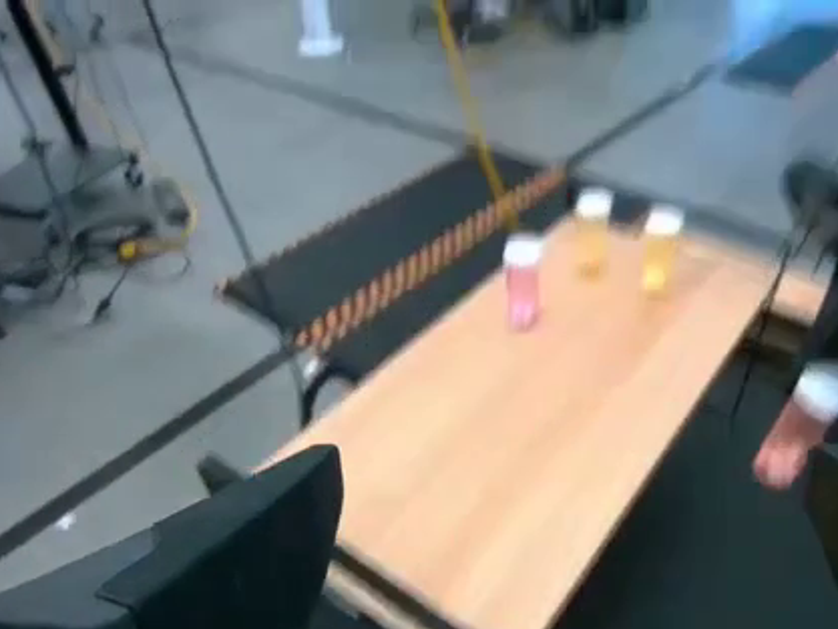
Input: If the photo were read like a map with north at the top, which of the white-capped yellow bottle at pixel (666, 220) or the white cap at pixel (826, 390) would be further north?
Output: the white-capped yellow bottle
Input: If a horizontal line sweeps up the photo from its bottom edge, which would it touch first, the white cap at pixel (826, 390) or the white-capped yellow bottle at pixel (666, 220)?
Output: the white cap
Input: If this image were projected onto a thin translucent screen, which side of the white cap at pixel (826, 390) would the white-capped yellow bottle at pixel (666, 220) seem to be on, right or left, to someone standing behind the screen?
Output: right
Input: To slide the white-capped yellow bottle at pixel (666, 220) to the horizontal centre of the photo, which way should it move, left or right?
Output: left
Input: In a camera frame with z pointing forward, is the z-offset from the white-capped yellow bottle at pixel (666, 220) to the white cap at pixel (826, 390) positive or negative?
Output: negative
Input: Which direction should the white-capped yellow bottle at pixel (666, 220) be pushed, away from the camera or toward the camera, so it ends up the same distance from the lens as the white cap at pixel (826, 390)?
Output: toward the camera
